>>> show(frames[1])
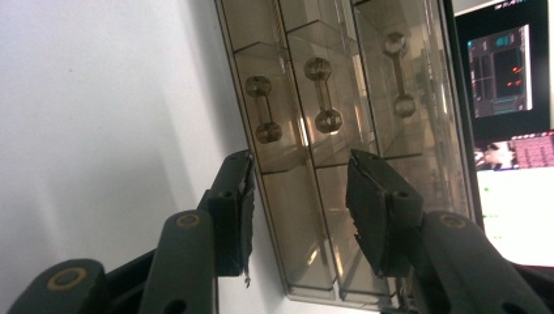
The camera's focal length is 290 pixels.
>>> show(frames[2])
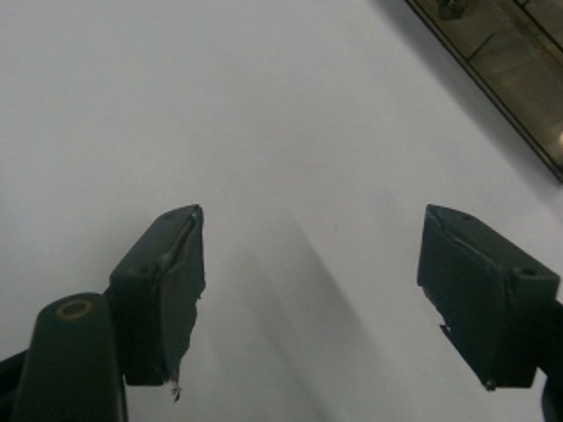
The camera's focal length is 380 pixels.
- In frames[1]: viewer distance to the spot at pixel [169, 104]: 4.9 inches.
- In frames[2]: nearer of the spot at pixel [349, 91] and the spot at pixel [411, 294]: The spot at pixel [411, 294].
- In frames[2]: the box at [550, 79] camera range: 7.0 inches.
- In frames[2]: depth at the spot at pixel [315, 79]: 6.8 inches.
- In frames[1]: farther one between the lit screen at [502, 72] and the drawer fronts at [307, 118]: The lit screen.
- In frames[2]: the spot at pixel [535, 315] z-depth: 2.7 inches.
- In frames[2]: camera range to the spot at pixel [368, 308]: 5.4 inches.
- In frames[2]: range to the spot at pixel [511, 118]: 7.7 inches.
